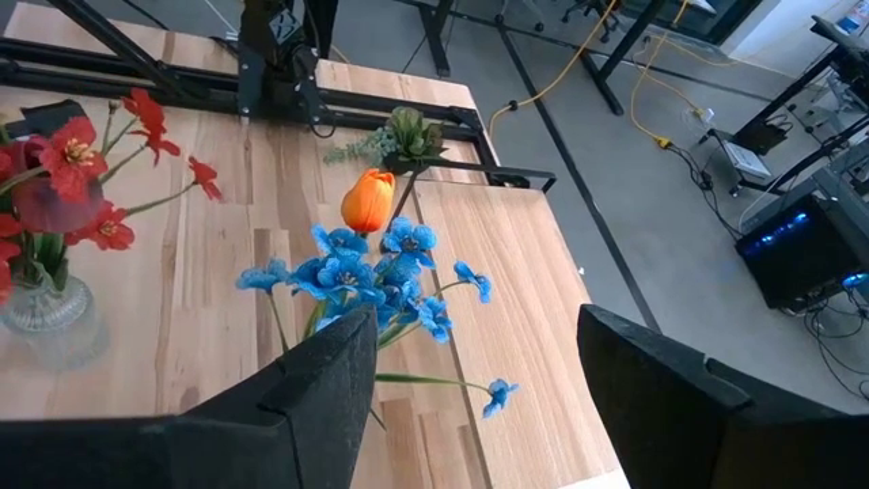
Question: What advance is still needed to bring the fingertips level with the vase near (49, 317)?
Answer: ~9 inches

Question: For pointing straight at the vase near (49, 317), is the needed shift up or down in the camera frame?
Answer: down

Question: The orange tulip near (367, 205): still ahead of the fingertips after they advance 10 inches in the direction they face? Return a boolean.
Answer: false

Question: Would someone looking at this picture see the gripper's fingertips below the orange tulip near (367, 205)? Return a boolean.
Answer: true

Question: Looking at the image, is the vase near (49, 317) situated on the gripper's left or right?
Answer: left

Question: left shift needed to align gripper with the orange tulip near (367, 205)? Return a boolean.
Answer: true

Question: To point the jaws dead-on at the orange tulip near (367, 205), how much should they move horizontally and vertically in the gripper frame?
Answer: left 2 inches, down 1 inch

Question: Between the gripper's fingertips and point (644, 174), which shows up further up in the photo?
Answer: point (644, 174)

